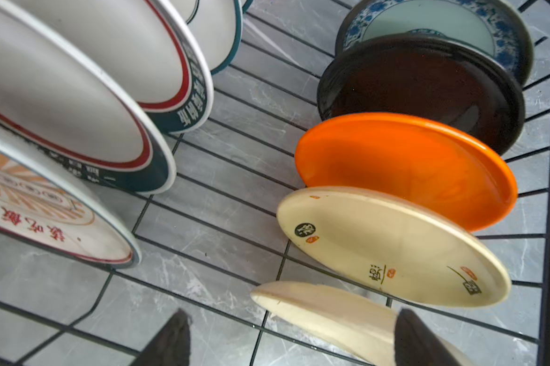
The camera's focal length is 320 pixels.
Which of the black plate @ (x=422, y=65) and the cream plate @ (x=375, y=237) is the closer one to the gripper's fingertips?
the cream plate

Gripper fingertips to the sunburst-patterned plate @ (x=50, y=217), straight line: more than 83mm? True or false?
true

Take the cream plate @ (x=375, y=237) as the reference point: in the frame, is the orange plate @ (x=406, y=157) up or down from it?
up

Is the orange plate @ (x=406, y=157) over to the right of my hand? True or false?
true

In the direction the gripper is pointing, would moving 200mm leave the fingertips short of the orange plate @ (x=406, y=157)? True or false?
false

